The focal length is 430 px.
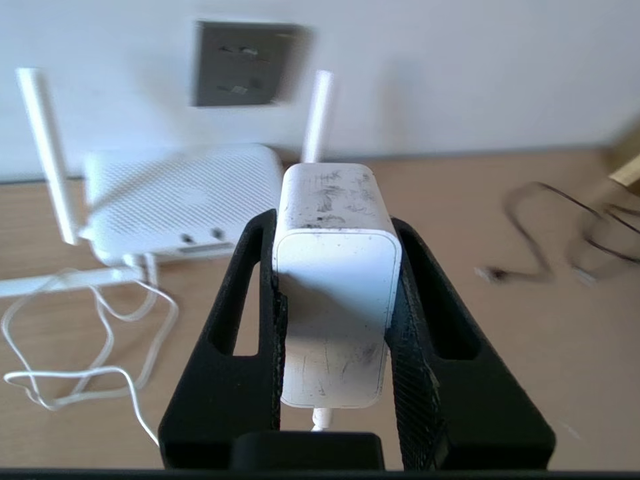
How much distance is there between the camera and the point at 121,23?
0.33 m

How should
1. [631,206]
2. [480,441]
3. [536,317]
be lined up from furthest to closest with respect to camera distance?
[631,206]
[536,317]
[480,441]

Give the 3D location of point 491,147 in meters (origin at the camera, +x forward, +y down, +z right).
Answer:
(0.643, -0.133, 0.245)

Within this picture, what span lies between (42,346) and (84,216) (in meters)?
0.13

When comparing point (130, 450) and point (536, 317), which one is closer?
point (130, 450)

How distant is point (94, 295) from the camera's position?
0.39 meters

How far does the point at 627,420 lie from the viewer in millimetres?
516

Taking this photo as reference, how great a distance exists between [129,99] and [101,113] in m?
0.03

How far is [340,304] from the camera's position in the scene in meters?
0.10

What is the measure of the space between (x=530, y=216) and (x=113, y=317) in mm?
545

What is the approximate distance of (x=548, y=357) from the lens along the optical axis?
20.55 inches

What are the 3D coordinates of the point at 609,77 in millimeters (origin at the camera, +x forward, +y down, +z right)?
(578, -208, 369)

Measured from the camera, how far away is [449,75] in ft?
1.61

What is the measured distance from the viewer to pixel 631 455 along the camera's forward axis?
1.620 ft

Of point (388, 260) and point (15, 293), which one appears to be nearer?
point (388, 260)

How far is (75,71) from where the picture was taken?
1.145 ft

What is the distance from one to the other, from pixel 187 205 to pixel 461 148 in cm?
39.5

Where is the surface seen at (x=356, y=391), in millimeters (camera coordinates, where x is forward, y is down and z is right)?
(116, 41, 9)

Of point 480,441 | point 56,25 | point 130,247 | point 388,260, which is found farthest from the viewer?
point 130,247

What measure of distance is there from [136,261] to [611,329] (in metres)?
0.58

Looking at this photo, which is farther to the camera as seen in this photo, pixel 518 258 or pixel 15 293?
pixel 518 258

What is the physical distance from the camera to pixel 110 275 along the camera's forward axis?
0.39 m
